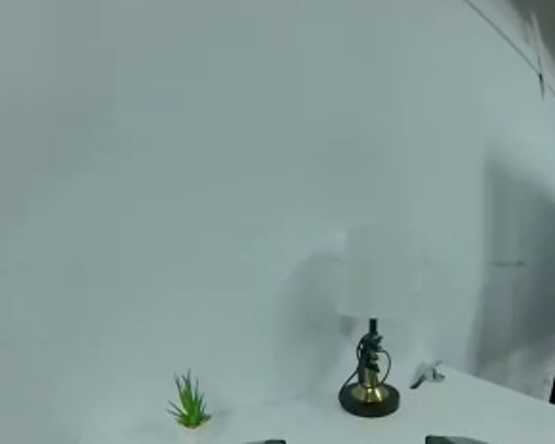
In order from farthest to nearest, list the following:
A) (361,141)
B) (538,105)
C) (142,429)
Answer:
(538,105) → (361,141) → (142,429)

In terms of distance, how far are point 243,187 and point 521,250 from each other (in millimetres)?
1159

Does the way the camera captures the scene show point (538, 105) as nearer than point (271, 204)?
No

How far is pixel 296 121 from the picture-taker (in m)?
0.637

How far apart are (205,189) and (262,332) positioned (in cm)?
29.6

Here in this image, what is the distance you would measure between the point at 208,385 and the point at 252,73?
0.634 meters

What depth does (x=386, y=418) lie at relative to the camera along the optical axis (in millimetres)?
439

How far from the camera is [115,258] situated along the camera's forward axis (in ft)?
1.621

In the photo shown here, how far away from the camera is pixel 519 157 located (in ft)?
3.250

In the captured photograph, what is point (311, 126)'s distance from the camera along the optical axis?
0.648 meters

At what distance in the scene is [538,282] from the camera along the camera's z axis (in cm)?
100.4

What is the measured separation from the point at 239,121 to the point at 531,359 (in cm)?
163.4

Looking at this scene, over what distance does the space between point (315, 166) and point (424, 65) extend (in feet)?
1.784

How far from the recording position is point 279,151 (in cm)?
61.7

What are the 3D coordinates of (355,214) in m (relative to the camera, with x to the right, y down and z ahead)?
(0.180, -0.022, 0.663)

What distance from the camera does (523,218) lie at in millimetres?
967

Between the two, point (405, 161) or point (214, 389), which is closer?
point (214, 389)

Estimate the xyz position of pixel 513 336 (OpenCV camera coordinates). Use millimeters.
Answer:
(1013, 466, 898)

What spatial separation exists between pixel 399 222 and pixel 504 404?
0.521 m

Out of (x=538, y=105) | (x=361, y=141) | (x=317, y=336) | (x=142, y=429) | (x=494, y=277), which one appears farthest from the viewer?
(x=538, y=105)

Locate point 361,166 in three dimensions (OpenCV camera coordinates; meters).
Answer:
(0.195, -0.138, 0.682)

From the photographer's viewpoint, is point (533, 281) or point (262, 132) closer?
point (262, 132)

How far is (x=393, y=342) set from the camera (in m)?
0.666
